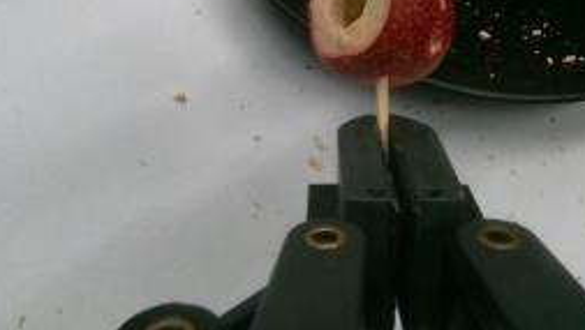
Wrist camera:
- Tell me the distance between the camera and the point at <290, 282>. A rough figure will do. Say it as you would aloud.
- Sixty-four millimetres
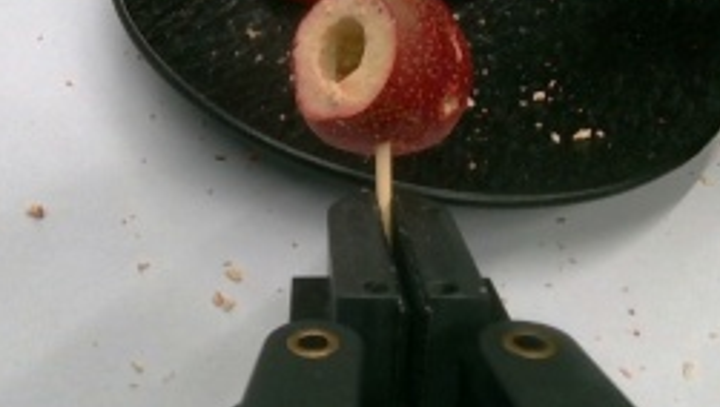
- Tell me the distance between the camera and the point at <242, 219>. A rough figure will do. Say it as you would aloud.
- One hundred sixty-three millimetres
